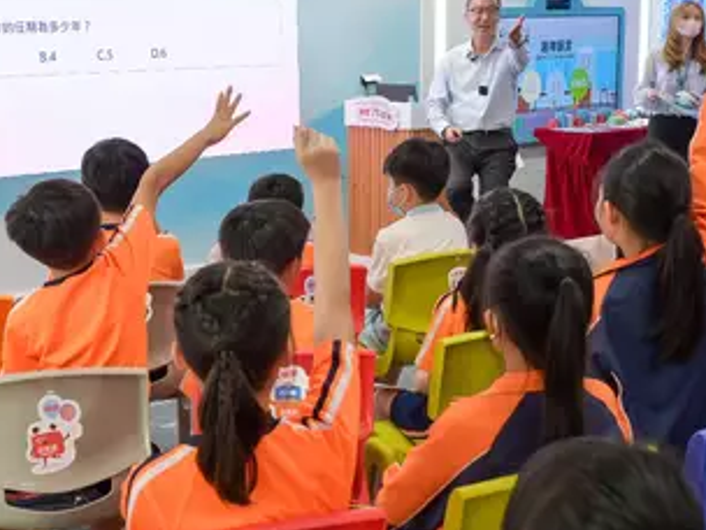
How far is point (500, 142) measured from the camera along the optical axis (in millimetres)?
6291

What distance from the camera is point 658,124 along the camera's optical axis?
659 centimetres

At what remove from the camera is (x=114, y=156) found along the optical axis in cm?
350

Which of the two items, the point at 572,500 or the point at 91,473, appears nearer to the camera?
the point at 572,500

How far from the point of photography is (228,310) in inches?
68.4

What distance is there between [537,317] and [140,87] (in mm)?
5048

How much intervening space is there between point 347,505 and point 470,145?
15.1 feet

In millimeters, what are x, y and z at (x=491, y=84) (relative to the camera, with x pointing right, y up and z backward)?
(743, 965, -6197)

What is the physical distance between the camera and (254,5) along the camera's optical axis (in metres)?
6.96

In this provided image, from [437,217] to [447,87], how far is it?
8.75 feet

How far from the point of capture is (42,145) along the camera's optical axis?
20.7 ft

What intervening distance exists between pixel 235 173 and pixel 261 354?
18.2 ft

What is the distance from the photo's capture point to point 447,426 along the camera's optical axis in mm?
1907

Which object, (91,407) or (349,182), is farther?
(349,182)

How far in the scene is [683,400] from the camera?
243 cm

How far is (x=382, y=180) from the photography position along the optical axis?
23.0 ft

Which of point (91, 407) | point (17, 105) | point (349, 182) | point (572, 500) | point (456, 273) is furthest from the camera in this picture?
point (349, 182)

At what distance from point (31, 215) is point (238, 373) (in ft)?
4.12

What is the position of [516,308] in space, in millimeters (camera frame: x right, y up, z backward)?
(274, -72, -1908)

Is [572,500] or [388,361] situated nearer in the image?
[572,500]

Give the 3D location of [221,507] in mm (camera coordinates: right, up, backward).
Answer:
(-193, -357, -1665)

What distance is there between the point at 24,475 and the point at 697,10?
5.30 meters

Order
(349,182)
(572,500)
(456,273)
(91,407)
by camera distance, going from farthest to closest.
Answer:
(349,182) → (456,273) → (91,407) → (572,500)
